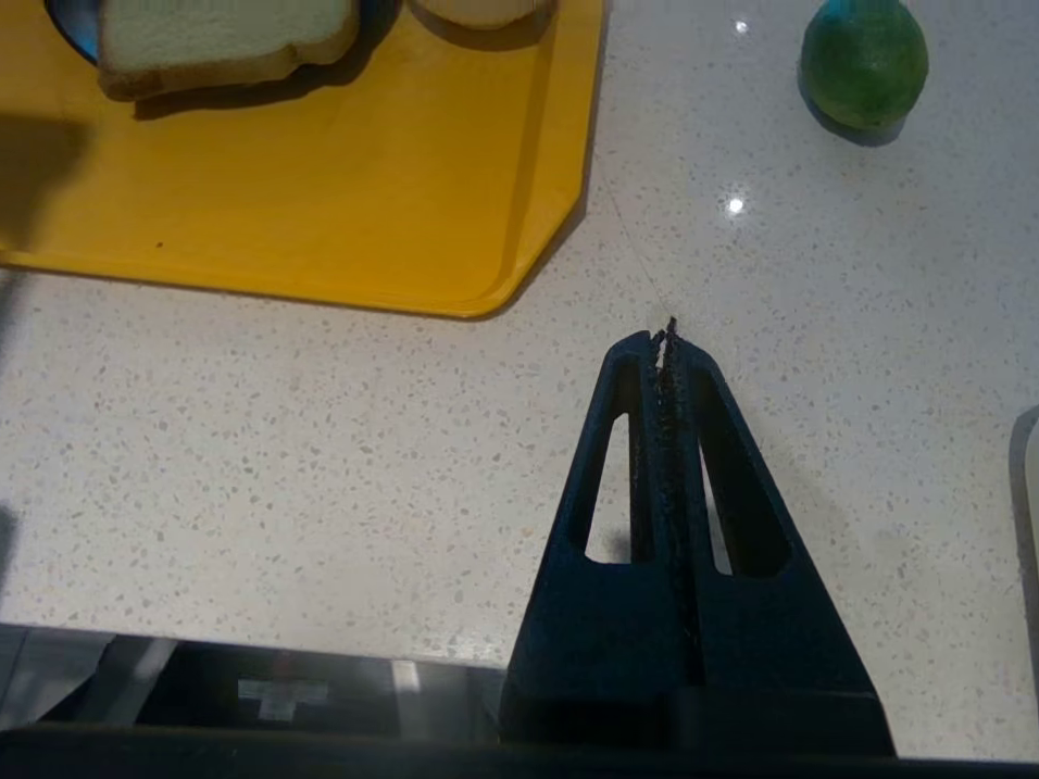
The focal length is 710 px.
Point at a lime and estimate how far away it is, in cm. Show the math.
Location: (863, 61)
Edges: (800, 65), (927, 65)
Apparent size = 927 - 800 = 127 px
True size ~ 6.8 cm
Depth = focal length * true size / apparent size = 710 * 6.8 / 127 = 38.0 cm
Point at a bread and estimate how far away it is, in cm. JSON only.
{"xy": [177, 45], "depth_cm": 36.7}
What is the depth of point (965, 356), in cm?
37.7
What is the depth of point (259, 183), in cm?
38.6
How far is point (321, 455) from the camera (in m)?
0.338
